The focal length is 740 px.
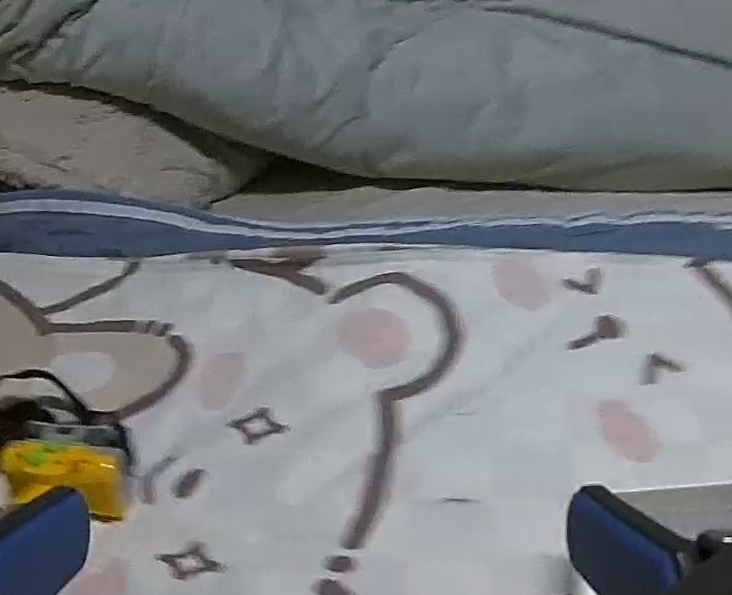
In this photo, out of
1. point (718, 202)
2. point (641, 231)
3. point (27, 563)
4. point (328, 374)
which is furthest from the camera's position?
point (718, 202)

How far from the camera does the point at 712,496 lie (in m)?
0.300

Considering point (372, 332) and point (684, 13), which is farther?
point (684, 13)

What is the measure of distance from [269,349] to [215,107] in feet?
0.923

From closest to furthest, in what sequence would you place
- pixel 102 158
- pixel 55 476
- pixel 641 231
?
pixel 55 476 → pixel 641 231 → pixel 102 158

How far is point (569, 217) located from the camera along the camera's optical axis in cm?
60.1

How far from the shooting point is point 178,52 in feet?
2.116

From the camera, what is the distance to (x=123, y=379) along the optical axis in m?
0.488

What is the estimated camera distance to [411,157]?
0.673 metres

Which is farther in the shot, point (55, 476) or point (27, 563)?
point (55, 476)

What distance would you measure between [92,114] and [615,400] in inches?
20.77

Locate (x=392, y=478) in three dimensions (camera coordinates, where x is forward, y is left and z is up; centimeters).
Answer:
(39.1, -1.5, -9.7)

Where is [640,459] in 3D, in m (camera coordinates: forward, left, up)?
(0.379, -0.150, -0.088)

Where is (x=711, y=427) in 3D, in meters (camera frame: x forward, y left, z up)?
(0.388, -0.198, -0.073)

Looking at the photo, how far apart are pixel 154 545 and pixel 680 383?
12.46 inches

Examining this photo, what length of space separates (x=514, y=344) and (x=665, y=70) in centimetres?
34.9

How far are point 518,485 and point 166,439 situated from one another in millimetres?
213

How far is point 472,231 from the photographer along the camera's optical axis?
56.4 cm

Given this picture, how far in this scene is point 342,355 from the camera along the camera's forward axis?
468 millimetres

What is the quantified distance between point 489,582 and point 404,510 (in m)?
0.063

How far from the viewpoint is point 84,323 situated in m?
0.536

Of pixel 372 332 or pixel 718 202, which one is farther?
pixel 718 202

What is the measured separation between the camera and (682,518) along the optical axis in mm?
305
